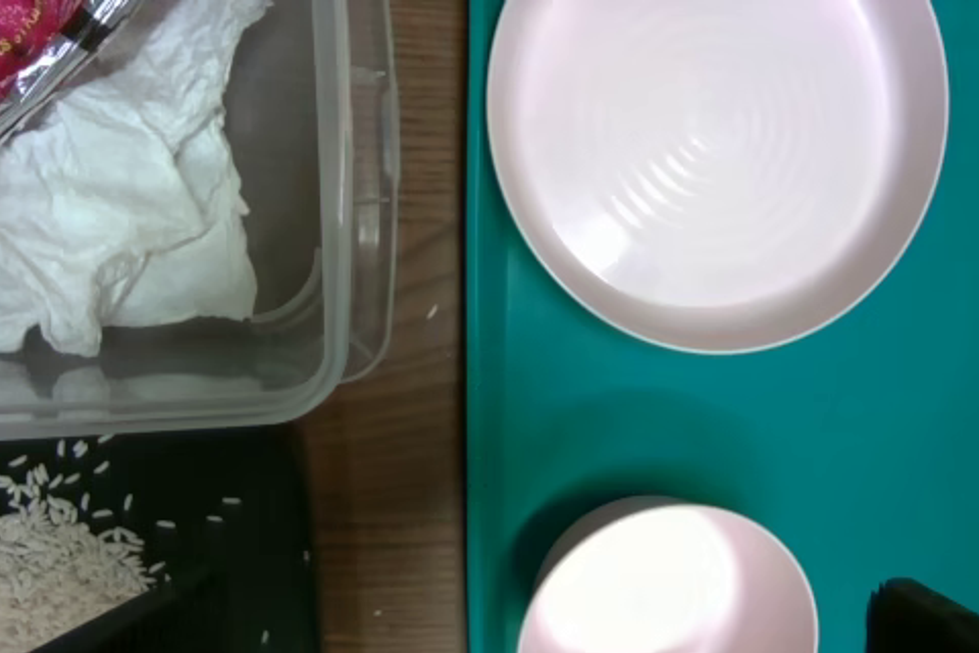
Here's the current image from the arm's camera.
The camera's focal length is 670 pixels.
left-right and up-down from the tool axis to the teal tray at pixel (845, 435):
right 13.5 cm, down 8.9 cm
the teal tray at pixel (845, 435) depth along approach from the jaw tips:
19.0 cm
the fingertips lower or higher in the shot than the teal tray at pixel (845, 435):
lower
